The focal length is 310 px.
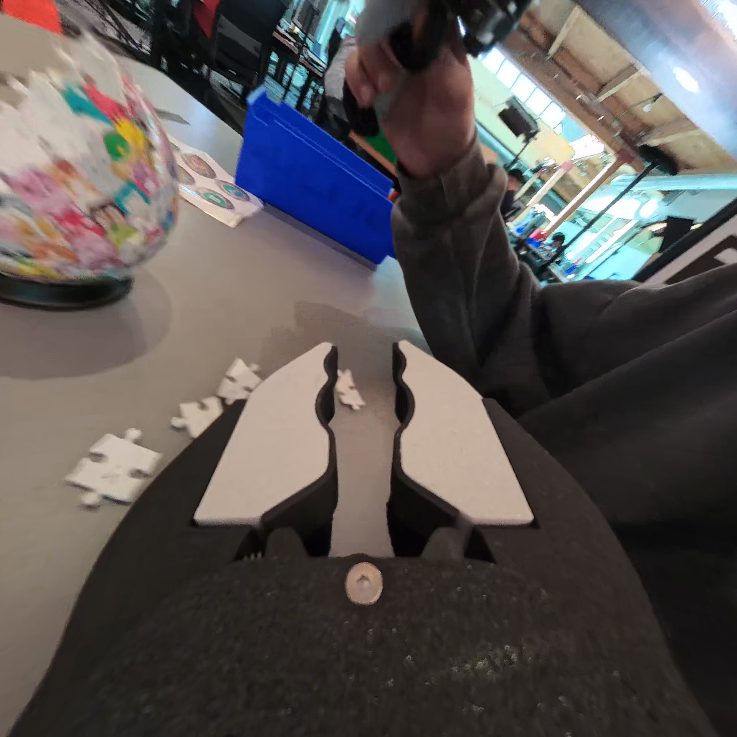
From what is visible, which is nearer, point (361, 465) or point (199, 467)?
point (199, 467)

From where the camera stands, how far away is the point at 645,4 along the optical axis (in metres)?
2.587

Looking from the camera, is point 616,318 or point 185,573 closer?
point 185,573

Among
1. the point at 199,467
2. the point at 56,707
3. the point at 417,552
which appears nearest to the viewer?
the point at 56,707

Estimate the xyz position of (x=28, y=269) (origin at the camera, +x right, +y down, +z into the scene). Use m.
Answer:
(-0.171, -0.050, 0.156)

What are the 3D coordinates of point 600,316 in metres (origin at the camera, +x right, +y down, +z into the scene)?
(0.248, -0.056, 0.330)

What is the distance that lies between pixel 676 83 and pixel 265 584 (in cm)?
474.6

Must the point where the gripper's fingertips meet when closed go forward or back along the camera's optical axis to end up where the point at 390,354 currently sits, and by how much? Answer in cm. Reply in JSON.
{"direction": "forward", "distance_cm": 24.2}

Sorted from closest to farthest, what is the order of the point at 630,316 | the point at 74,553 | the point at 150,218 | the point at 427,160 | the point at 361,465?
1. the point at 74,553
2. the point at 150,218
3. the point at 361,465
4. the point at 427,160
5. the point at 630,316

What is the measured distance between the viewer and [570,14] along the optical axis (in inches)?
159.67

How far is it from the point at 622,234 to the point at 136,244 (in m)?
6.594

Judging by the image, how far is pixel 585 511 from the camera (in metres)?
0.064

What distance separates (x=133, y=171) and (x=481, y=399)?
196mm

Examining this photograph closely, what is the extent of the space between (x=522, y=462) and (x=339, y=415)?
20.5 cm

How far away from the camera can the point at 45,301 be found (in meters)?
0.185

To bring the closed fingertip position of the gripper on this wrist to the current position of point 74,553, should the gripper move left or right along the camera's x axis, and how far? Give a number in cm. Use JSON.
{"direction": "left", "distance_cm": 12.2}

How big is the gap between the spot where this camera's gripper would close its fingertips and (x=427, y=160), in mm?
236

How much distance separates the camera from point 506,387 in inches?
14.36

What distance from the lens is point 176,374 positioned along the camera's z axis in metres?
0.208

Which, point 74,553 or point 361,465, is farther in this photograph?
point 361,465

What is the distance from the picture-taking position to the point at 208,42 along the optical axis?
6.793 ft

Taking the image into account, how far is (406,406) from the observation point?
0.309 ft

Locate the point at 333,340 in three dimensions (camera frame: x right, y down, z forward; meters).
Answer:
(-0.038, -0.030, 0.337)

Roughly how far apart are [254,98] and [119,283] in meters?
0.364

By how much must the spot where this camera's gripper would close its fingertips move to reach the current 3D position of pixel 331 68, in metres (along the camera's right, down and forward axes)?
(-0.173, -1.421, 1.331)

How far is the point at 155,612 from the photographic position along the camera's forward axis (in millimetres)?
46
